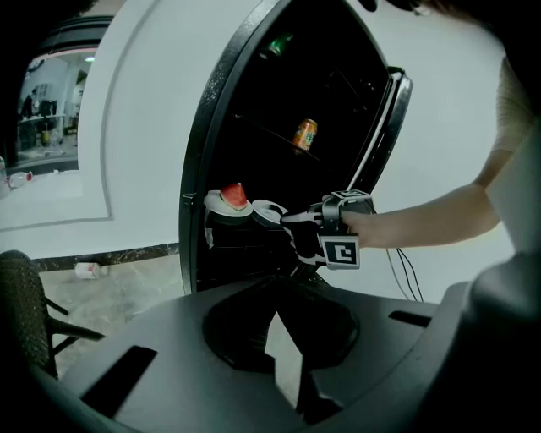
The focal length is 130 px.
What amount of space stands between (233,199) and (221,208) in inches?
1.78

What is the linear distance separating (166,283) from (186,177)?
1.955ft

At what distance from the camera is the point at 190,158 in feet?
0.440

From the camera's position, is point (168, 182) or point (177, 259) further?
point (177, 259)

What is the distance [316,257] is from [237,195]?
24.6cm

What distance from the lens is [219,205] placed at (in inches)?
12.45

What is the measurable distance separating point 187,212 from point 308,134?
0.372 meters

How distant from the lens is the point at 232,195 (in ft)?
1.104

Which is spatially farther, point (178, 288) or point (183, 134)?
point (178, 288)

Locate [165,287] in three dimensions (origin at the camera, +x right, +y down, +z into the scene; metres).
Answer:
(-0.479, 0.318, 0.425)

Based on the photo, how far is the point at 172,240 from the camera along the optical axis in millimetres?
526

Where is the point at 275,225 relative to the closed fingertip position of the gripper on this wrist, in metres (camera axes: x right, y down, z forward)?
(-0.001, -0.026, 0.249)

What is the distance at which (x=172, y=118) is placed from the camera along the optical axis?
0.280 m

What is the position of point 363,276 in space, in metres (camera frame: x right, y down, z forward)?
(0.507, 0.339, 0.591)

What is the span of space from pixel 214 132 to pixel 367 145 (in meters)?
0.345

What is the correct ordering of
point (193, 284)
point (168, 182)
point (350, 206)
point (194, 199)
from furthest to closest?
point (168, 182) → point (193, 284) → point (350, 206) → point (194, 199)

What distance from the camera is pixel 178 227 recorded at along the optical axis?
17.6 centimetres

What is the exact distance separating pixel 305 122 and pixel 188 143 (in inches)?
13.61

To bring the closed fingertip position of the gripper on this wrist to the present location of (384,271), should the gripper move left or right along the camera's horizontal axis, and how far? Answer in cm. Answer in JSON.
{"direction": "right", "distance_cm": 57.8}

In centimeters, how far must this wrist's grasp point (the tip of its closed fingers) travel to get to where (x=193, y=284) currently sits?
27.5

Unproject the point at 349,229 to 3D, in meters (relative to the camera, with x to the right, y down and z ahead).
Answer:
(0.122, 0.022, 0.185)

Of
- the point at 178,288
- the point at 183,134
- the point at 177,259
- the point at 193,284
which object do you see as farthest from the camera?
the point at 177,259

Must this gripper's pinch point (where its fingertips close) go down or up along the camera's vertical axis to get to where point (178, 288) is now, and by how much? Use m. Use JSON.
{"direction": "down", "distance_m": 0.276}

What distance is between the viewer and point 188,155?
0.131 meters

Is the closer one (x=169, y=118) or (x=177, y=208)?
(x=169, y=118)

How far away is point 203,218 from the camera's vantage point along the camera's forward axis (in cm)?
23.9

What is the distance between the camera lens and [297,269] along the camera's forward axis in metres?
0.428
